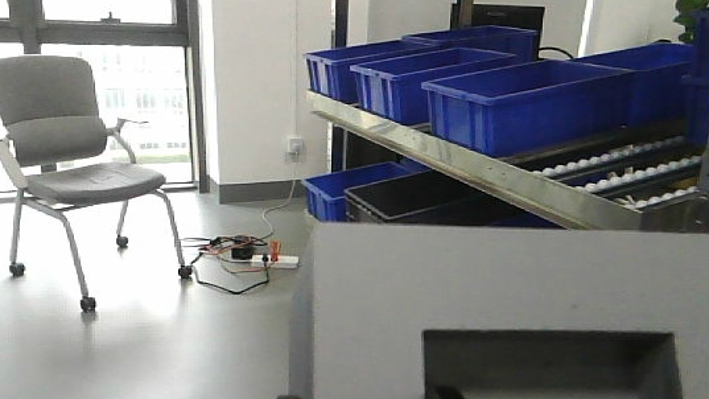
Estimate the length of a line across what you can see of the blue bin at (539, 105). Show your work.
Real span ~ 53.7 cm
Opposite edges: (432, 124), (628, 90)
Span in the image = sqrt((628 - 432)**2 + (124 - 90)**2) = 199 px
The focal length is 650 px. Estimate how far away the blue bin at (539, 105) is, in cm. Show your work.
Depth = focal length * real span / span in the image = 650 * 53.7 / 199 = 175.4 cm
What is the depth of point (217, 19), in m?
3.427
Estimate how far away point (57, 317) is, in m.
2.421
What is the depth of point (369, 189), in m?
2.468
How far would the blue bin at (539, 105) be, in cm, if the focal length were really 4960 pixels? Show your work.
Depth = focal length * real span / span in the image = 4960 * 53.7 / 199 = 1338.5 cm
